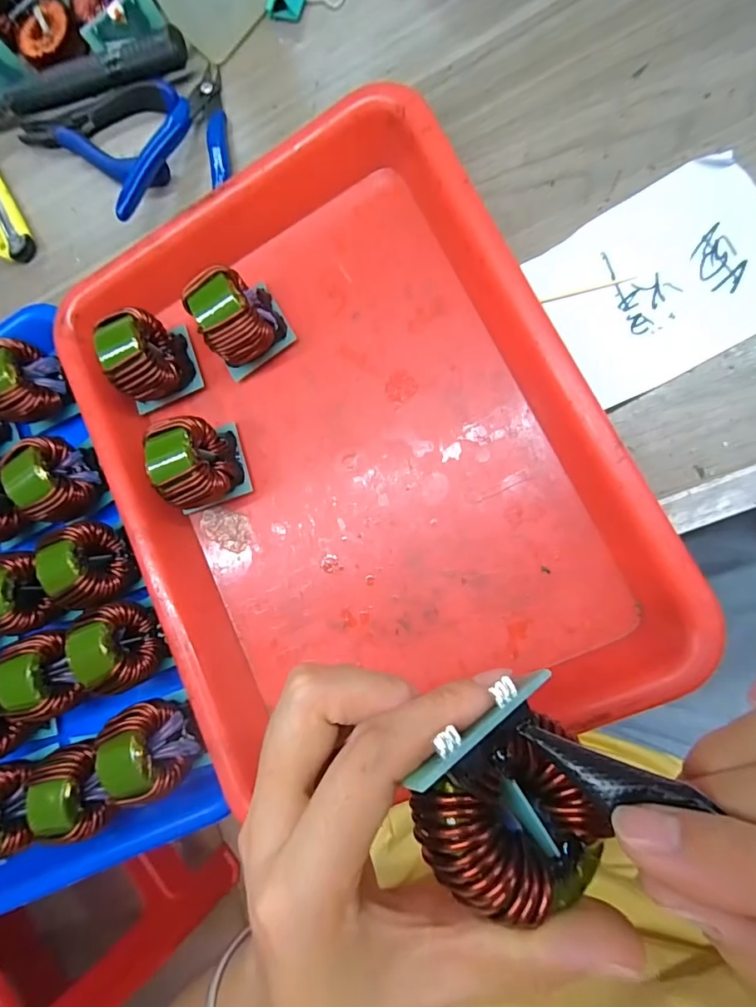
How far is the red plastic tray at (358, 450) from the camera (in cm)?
26.1
